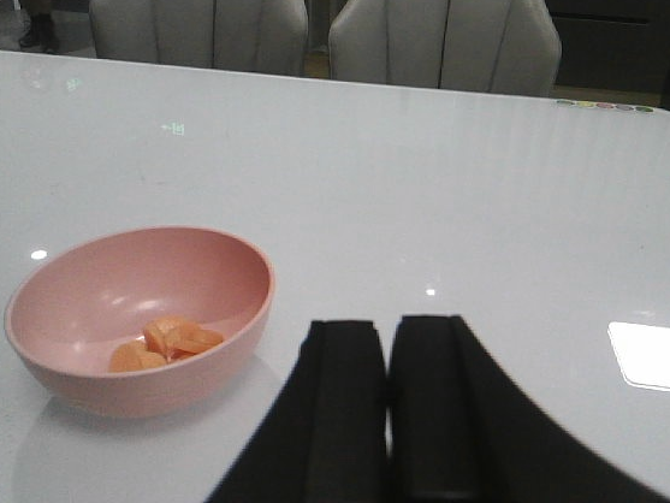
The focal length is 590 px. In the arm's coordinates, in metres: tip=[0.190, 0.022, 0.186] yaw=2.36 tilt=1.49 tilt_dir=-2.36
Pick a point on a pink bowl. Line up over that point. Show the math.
Pink bowl: pixel (92, 299)
Where the gripper would land: (388, 363)
Offset right in the image: about -0.167 m
Offset up in the image: about 0.197 m
Image right, in the arm's axes = (cos(yaw), sin(yaw)) = (cos(2.36), sin(2.36)) = (-0.710, 0.704)
Image up, in the arm's axes = (-sin(yaw), cos(yaw)) = (-0.704, -0.710)
Move = offset right * image right + offset up * image up = -0.167 * (-0.710, 0.704) + 0.197 * (-0.704, -0.710) = (-0.020, -0.257) m
Target = tip + move = (0.190, 0.022) + (-0.020, -0.257) = (0.170, -0.235) m
Distance to move = sqrt((-0.020)^2 + (-0.257)^2) = 0.258 m
Lined up already (within 0.02 m)? 0.258 >= 0.02, so no
